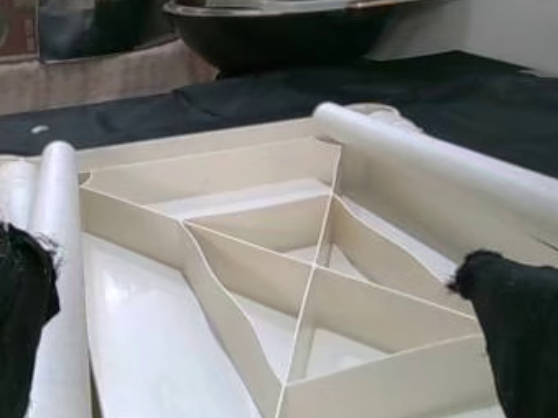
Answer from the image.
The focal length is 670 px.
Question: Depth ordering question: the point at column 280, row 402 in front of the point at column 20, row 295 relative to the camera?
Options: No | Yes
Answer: No

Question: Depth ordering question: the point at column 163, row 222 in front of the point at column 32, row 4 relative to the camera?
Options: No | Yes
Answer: Yes

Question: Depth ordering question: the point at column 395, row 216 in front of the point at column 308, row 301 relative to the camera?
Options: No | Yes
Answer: No

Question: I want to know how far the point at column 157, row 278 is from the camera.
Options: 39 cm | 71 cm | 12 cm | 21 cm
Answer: 39 cm

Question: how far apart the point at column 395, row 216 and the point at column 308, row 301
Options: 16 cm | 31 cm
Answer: 16 cm

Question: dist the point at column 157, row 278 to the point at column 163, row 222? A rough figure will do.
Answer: 4 cm

